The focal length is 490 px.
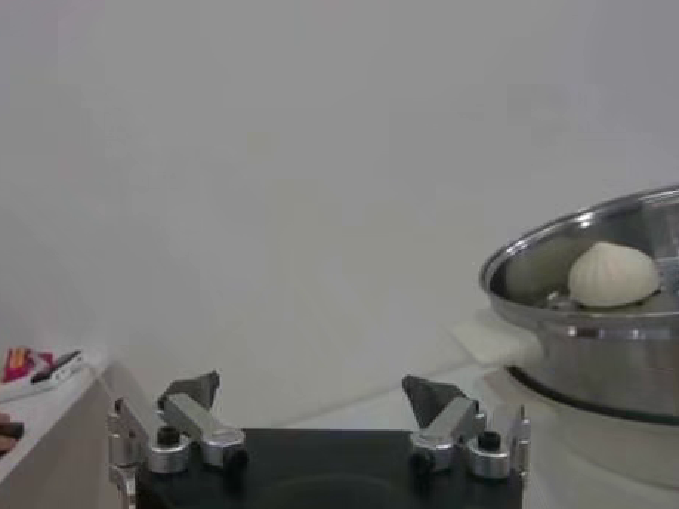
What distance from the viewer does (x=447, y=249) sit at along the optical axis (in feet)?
2.35

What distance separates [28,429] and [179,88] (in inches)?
18.51

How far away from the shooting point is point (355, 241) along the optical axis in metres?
0.71

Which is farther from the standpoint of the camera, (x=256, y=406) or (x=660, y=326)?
(x=256, y=406)

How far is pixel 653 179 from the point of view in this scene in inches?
28.09

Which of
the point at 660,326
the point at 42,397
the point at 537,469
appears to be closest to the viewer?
the point at 660,326

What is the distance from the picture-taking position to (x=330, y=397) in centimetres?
75.2

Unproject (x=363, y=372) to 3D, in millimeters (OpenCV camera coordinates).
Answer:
(34, 180, 748)

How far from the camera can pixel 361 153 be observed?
2.233ft

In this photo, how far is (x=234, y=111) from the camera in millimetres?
660

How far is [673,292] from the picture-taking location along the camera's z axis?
48.5cm

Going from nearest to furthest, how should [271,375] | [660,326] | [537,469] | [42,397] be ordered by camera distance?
[660,326]
[537,469]
[42,397]
[271,375]

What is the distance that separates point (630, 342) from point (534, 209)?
0.43 metres

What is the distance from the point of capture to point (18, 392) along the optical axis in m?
0.63

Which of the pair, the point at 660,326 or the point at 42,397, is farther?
the point at 42,397

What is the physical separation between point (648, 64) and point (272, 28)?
0.50 meters

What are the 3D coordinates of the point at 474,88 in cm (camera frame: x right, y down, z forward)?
(17.8, -22.2, 67.2)

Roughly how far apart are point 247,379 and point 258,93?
1.381ft

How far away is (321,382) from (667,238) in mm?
476

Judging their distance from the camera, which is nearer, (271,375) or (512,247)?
(512,247)

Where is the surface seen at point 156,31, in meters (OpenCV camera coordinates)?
(-0.246, -0.297, 0.633)

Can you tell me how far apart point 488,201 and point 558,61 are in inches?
7.91

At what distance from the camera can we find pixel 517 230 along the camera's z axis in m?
0.72
